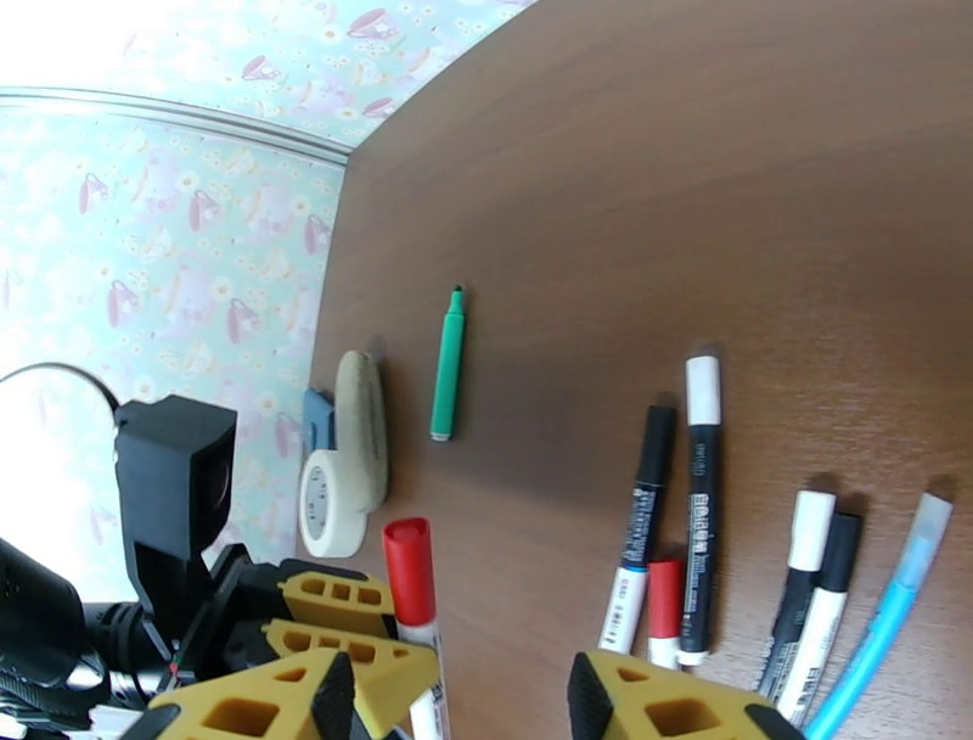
The approach-axis offset between the TCP and the green pen is 30.9 centimetres.
The green pen is positioned to the gripper's left.
